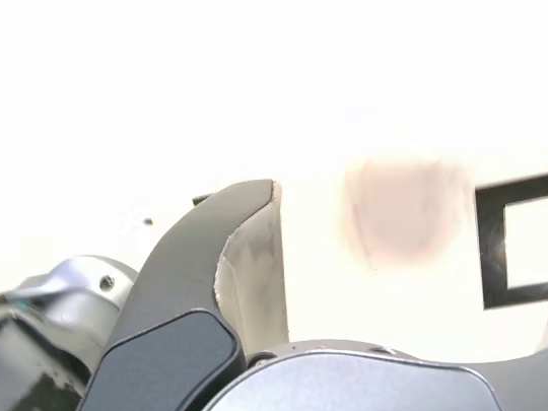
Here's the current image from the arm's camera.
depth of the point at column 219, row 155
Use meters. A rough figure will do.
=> 0.27
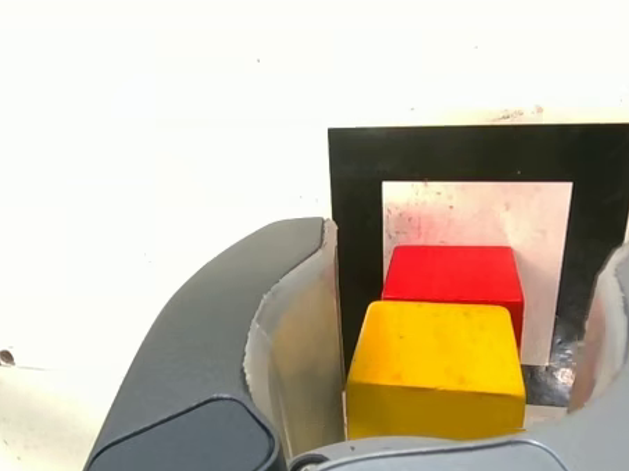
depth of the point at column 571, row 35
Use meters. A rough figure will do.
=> 0.16
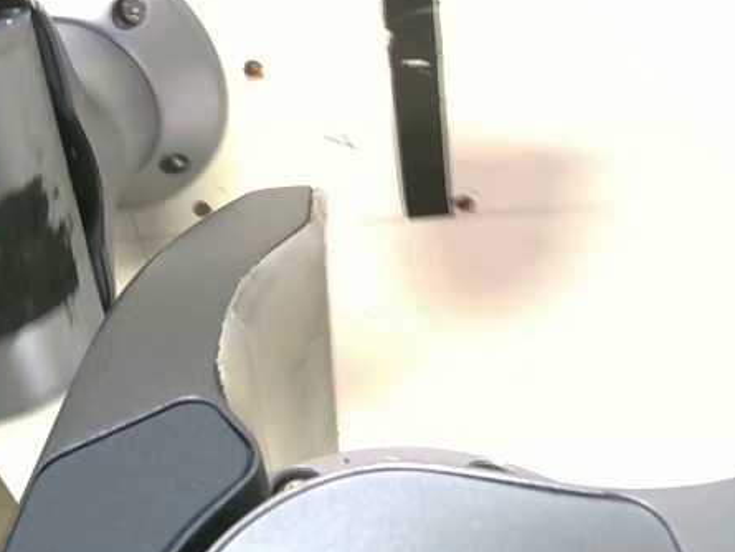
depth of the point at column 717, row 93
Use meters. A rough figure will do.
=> 0.25
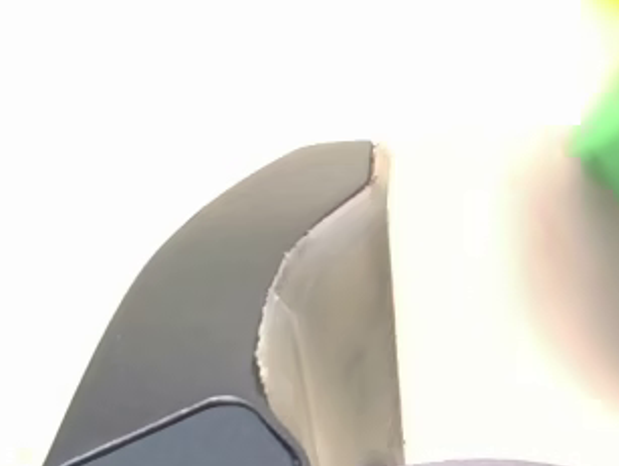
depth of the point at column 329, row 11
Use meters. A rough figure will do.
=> 0.25
